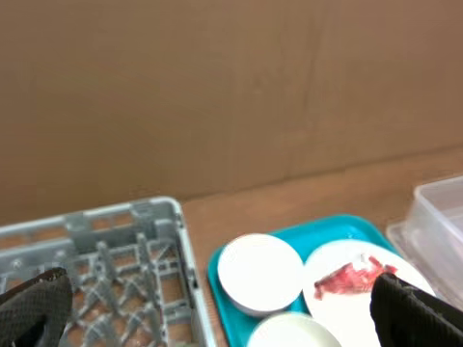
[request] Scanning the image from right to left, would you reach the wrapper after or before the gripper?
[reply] Before
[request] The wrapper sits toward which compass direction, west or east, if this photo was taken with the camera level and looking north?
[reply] East
